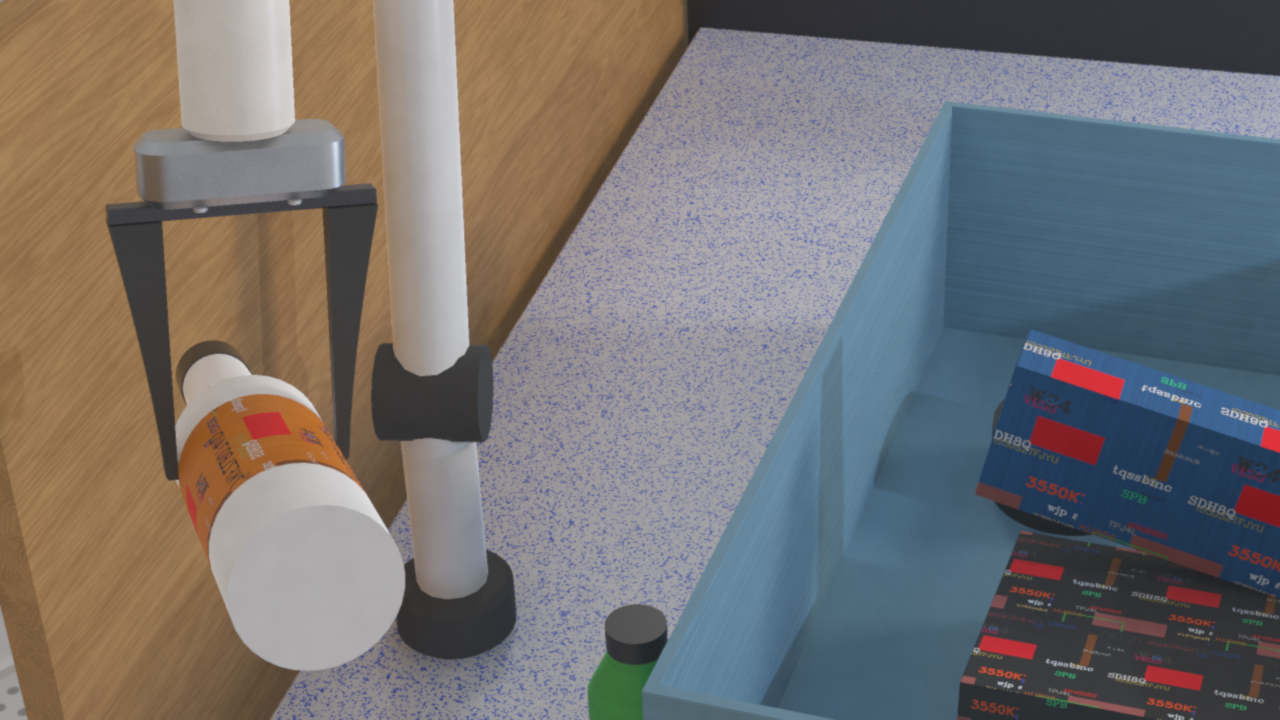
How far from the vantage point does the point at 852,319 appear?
1265 mm

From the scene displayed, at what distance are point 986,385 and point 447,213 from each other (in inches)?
18.30

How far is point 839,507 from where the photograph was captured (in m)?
1.307

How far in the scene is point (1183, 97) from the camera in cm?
183.6

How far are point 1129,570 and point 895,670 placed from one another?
13.8cm

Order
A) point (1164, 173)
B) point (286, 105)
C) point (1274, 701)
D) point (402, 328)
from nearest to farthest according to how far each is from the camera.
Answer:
point (286, 105) < point (1274, 701) < point (402, 328) < point (1164, 173)

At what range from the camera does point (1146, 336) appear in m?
1.501

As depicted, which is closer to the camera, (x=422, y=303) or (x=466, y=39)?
(x=422, y=303)

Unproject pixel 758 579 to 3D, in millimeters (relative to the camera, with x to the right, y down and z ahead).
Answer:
(59, 110, 1142)

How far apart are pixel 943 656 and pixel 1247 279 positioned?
36.5cm

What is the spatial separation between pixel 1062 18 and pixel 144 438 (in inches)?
40.94

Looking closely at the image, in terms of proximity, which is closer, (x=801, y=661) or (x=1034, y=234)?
(x=801, y=661)

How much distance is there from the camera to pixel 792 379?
1507mm

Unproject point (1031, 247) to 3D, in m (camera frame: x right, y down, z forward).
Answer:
(0.257, -0.074, 1.494)

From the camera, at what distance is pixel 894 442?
1.436m

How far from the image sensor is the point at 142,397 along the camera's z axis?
1.085 m

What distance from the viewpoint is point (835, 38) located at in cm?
195.5
